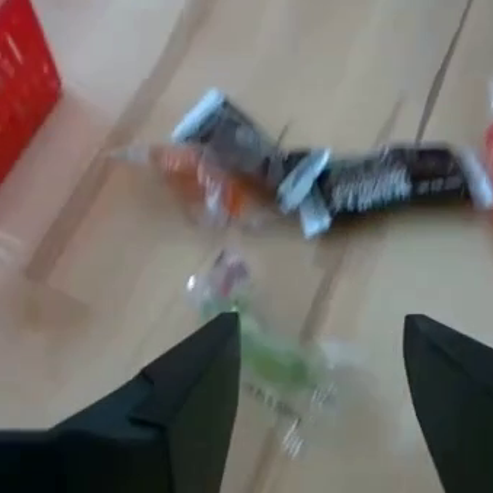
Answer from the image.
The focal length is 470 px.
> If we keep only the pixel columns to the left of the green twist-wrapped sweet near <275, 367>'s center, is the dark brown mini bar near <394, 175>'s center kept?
no
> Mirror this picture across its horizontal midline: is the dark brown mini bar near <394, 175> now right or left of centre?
right
